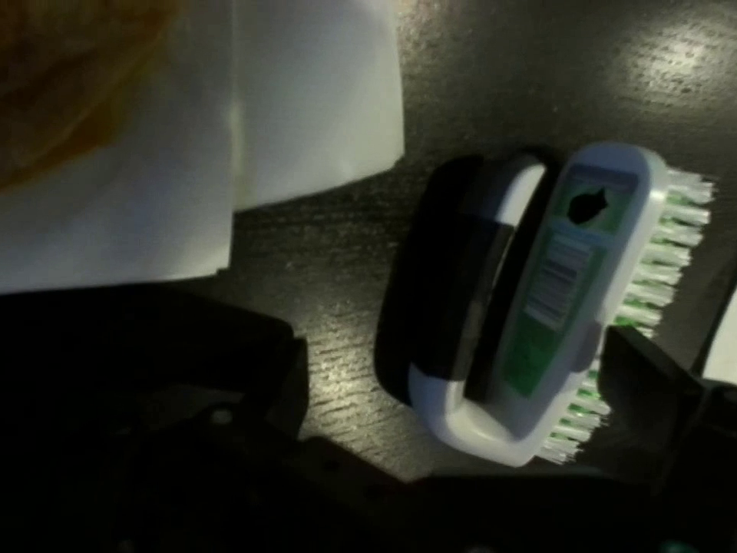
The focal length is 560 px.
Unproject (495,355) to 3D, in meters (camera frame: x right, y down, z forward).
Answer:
(0.043, 0.027, 0.193)

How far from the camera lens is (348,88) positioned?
0.452 feet

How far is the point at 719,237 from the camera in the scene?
10.05 inches

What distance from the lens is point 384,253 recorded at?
16.2cm

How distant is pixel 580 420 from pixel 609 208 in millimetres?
69

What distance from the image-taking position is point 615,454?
0.903 ft

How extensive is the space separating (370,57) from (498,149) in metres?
0.054

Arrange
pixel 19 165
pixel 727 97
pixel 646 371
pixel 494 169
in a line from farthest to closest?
pixel 727 97
pixel 494 169
pixel 646 371
pixel 19 165

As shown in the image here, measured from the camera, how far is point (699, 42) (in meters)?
0.208

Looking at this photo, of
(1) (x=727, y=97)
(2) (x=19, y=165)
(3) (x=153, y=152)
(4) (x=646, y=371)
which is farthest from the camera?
(1) (x=727, y=97)

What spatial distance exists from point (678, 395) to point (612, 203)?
0.060m

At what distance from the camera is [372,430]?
7.08 inches

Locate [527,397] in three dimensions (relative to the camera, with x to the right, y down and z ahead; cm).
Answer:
(4.9, 3.8, 17.7)

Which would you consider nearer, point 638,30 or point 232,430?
point 232,430

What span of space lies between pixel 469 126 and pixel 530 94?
2.4cm

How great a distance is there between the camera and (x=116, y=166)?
11.0cm

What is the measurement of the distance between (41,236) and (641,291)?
0.505 ft

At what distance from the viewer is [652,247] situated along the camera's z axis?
0.529ft

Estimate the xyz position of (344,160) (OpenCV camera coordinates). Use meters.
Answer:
(-0.006, -0.029, 0.143)

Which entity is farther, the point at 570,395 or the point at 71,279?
the point at 570,395

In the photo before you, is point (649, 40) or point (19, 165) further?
point (649, 40)

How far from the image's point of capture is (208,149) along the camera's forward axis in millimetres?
121

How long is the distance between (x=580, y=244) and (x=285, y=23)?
4.04 inches
